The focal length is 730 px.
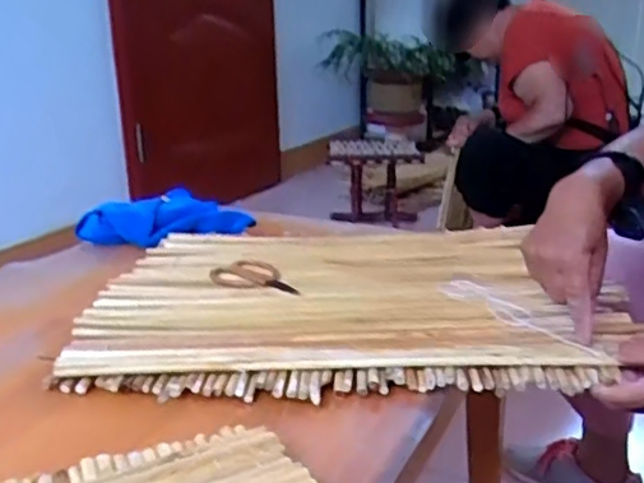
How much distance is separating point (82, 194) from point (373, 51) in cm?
108.2

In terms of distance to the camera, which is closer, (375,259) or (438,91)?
(375,259)

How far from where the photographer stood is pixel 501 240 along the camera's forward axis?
899mm

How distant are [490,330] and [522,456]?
0.548 meters

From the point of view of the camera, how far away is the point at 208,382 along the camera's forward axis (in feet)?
2.097

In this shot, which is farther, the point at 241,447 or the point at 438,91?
the point at 438,91

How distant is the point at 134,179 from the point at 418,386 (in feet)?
5.432

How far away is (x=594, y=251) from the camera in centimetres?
64.3

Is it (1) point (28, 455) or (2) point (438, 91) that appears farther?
(2) point (438, 91)

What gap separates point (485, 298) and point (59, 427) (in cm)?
42.8

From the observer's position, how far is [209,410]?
62.8 centimetres

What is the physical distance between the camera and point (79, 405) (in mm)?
638

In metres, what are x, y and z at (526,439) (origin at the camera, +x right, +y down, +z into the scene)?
(0.324, 0.314, 1.139)

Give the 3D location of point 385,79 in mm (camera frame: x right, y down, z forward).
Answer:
(216, -546, 2459)

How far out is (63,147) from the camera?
2049 mm

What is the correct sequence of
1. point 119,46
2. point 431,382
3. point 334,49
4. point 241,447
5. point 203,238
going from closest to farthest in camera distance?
1. point 241,447
2. point 431,382
3. point 203,238
4. point 119,46
5. point 334,49

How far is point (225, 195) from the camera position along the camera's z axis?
100.76 inches

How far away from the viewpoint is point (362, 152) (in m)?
2.076

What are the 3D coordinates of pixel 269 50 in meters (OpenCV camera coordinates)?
(-0.183, -0.674, 2.587)

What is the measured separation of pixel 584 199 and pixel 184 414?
1.341 ft

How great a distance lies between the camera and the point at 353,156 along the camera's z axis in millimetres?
2076

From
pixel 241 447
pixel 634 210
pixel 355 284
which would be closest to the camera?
pixel 241 447

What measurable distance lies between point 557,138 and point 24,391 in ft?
4.340
